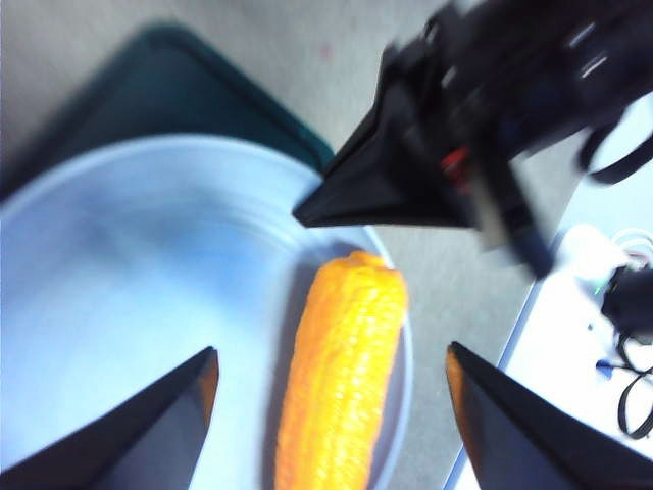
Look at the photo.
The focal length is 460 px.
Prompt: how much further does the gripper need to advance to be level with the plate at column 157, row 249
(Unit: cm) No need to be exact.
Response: 13 cm

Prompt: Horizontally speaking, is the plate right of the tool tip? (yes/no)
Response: no

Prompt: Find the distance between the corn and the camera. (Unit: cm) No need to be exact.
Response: 22 cm

